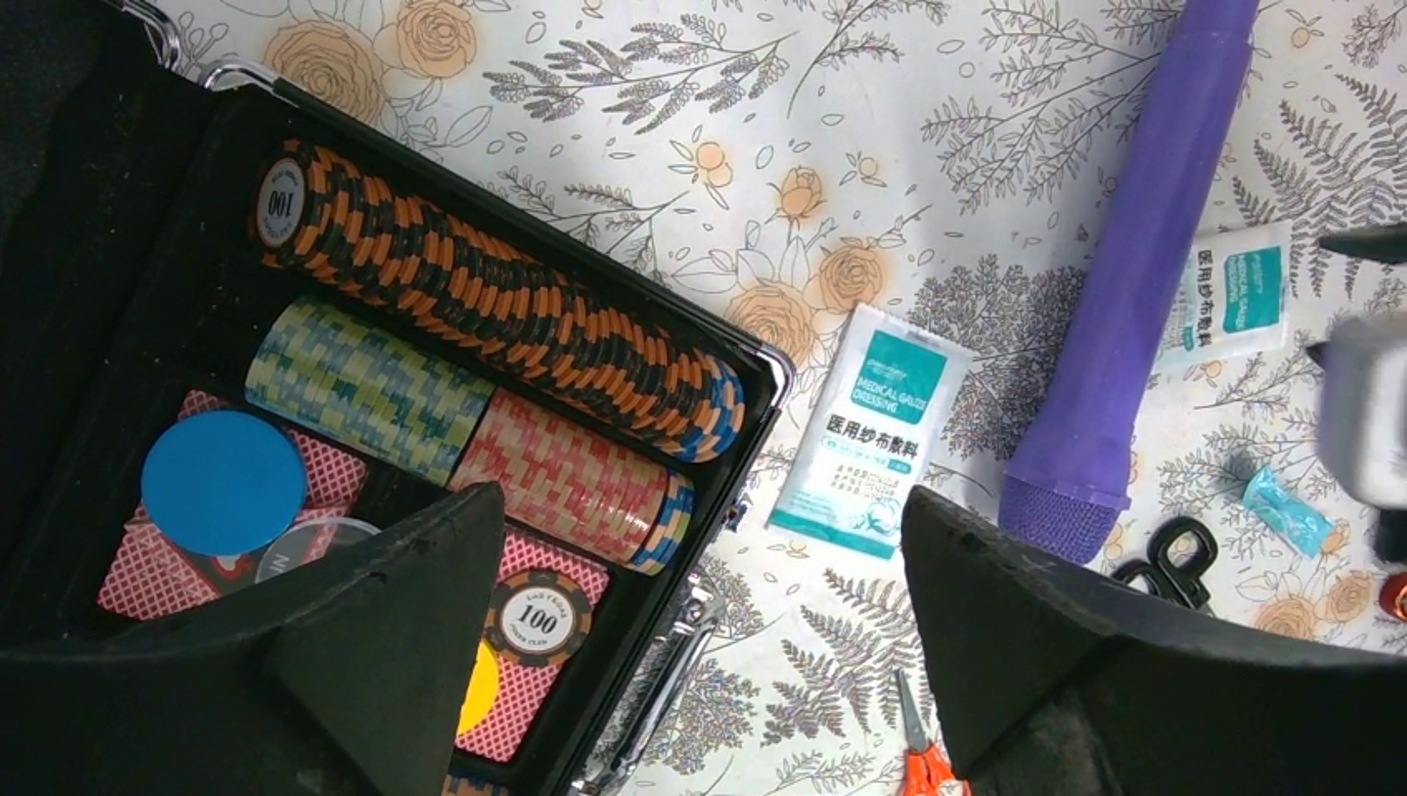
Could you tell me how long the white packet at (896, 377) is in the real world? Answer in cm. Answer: 9.7
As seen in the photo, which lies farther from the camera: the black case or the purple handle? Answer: purple handle
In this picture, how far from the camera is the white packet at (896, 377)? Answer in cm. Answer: 29.9
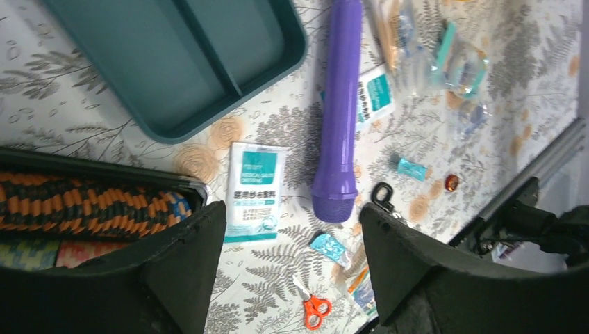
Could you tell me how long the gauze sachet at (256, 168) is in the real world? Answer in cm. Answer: 10.0
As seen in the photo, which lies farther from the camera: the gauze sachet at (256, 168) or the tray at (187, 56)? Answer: gauze sachet
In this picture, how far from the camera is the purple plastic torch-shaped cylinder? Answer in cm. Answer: 29.5
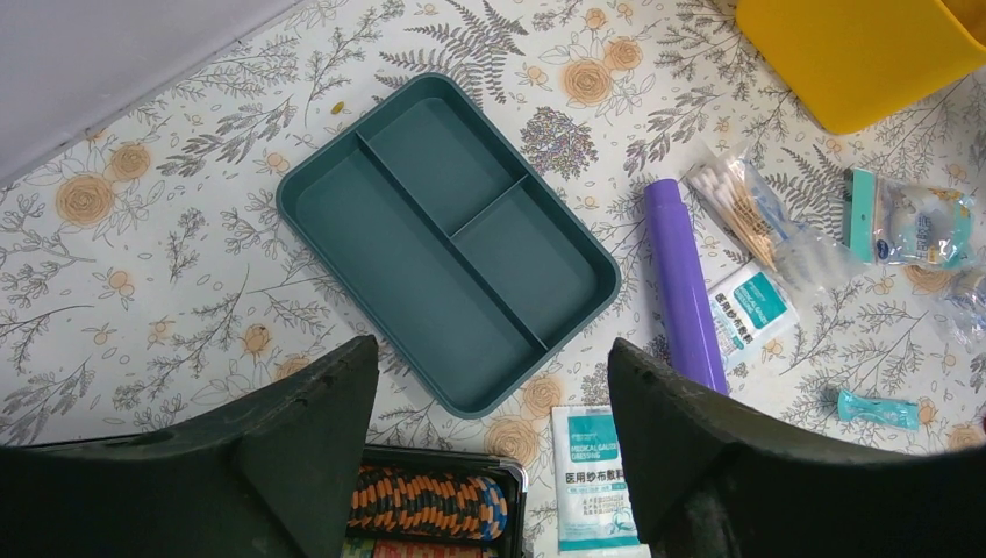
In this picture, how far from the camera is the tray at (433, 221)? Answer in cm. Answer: 35.3
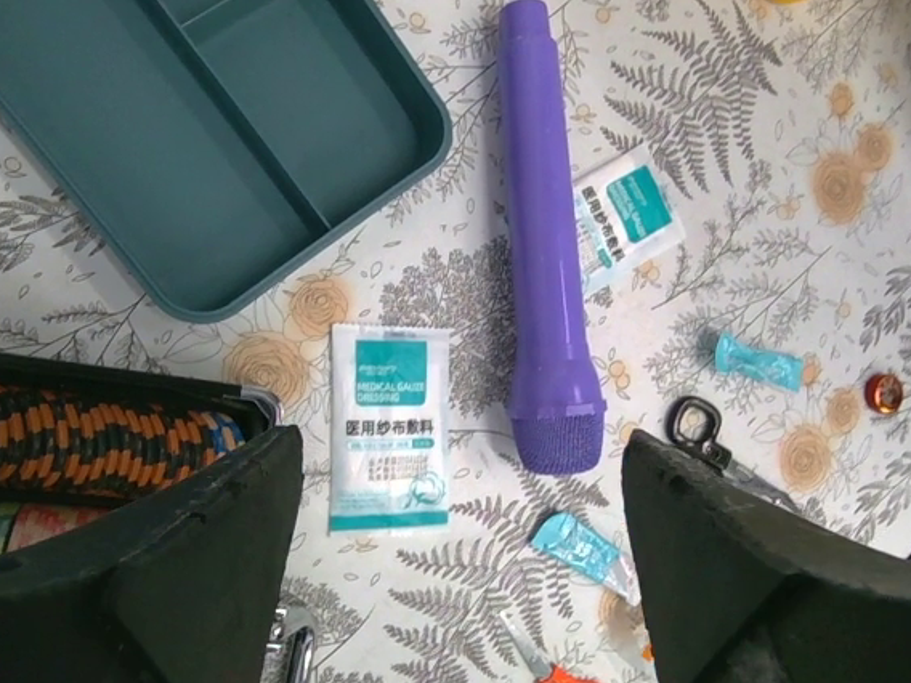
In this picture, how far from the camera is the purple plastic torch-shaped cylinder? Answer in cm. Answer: 32.6
